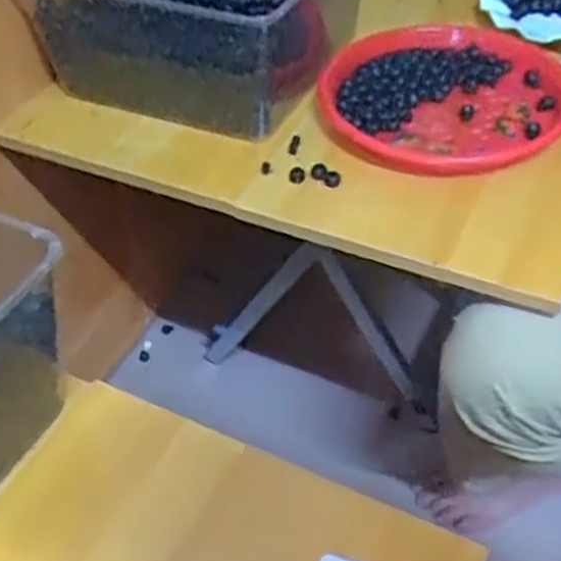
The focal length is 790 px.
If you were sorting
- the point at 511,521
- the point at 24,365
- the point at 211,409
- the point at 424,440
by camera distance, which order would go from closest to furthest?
the point at 24,365 < the point at 511,521 < the point at 424,440 < the point at 211,409

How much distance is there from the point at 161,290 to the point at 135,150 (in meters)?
0.417

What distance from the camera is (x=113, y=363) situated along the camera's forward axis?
1257mm

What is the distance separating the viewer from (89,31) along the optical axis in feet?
2.641

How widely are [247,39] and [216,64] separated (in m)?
0.058

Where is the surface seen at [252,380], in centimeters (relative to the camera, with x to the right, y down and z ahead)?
(-4.4, 15.6, 122.5)

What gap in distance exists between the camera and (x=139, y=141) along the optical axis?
0.786m

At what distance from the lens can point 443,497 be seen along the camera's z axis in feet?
3.356

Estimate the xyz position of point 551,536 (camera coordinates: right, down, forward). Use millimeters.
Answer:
(344, 324, 1006)

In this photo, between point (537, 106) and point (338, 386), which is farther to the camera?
point (338, 386)

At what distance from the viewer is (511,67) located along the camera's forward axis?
32.73 inches

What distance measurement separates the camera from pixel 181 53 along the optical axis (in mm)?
749

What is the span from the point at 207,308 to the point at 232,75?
0.497m

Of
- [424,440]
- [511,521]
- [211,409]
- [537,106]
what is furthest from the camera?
[211,409]

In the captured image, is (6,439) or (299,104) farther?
(299,104)

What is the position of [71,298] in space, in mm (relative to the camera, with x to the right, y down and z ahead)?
(-317, 27, 1199)

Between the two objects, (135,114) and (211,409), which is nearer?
(135,114)

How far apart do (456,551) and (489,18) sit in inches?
25.12

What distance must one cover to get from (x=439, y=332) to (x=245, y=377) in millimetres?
350

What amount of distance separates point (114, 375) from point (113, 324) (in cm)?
8.7

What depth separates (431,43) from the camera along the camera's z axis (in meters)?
0.844

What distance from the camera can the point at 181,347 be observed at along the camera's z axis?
48.59 inches

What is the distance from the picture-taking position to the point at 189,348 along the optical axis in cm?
123.5
